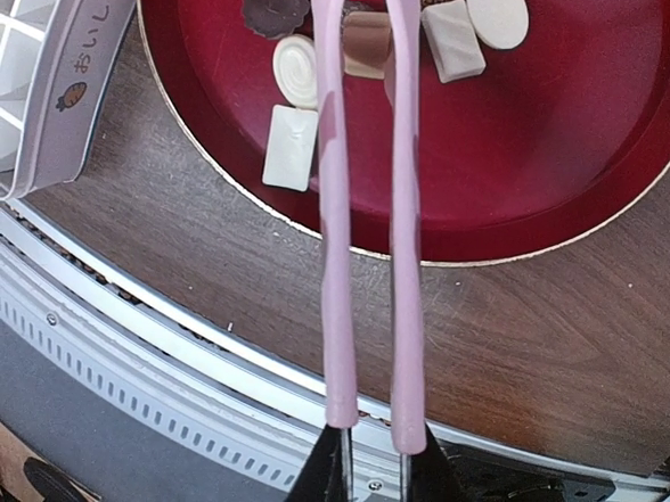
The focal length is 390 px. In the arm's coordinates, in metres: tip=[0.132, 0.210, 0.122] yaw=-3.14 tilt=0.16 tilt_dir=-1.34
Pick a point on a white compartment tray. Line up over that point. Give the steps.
White compartment tray: at (66, 6)
Going straight down, the gripper lands at: (383, 273)
Error right in the image ≈ -0.138 m
Error up in the image ≈ 0.145 m
Image right, in the arm's axes = (cos(yaw), sin(yaw)) = (cos(-3.14), sin(-3.14)) = (-1.000, -0.002)
Image up, in the arm's axes = (-sin(yaw), cos(yaw)) = (0.002, -1.000)
Move = error right × image right + error up × image up = -0.138 × (-1.000, -0.002) + 0.145 × (0.002, -1.000) = (0.138, -0.145) m
Goal = tip + move = (0.132, 0.210) + (0.138, -0.145) = (0.270, 0.065) m
Distance to move = √(0.138² + (-0.145)²) = 0.200 m
Lined up before moving (within 0.02 m)? 0.200 ≥ 0.02, so no
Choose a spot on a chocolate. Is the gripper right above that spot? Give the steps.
Chocolate: at (277, 6)
Going straight down, the gripper lands at: (383, 273)
Error right in the image ≈ -0.043 m
Error up in the image ≈ 0.132 m
Image right, in the arm's axes = (cos(yaw), sin(yaw)) = (cos(-3.14), sin(-3.14)) = (-1.000, -0.002)
Image up, in the arm's axes = (-sin(yaw), cos(yaw)) = (0.002, -1.000)
Move = error right × image right + error up × image up = -0.043 × (-1.000, -0.002) + 0.132 × (0.002, -1.000) = (0.043, -0.132) m
Goal = tip + move = (0.132, 0.210) + (0.043, -0.132) = (0.175, 0.078) m
Distance to move = √(0.043² + (-0.132)²) = 0.139 m
Lined up (within 0.02 m)? 0.139 ≥ 0.02, so no
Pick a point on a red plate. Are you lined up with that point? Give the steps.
Red plate: at (540, 146)
Going straight down, the gripper lands at: (383, 273)
Error right in the image ≈ 0.081 m
Error up in the image ≈ 0.068 m
Image right, in the arm's axes = (cos(yaw), sin(yaw)) = (cos(-3.14), sin(-3.14)) = (-1.000, -0.002)
Image up, in the arm's axes = (-sin(yaw), cos(yaw)) = (0.002, -1.000)
Move = error right × image right + error up × image up = 0.081 × (-1.000, -0.002) + 0.068 × (0.002, -1.000) = (-0.081, -0.068) m
Goal = tip + move = (0.132, 0.210) + (-0.081, -0.068) = (0.051, 0.142) m
Distance to move = √((-0.081)² + (-0.068)²) = 0.106 m
Lined up (within 0.02 m)? 0.106 ≥ 0.02, so no
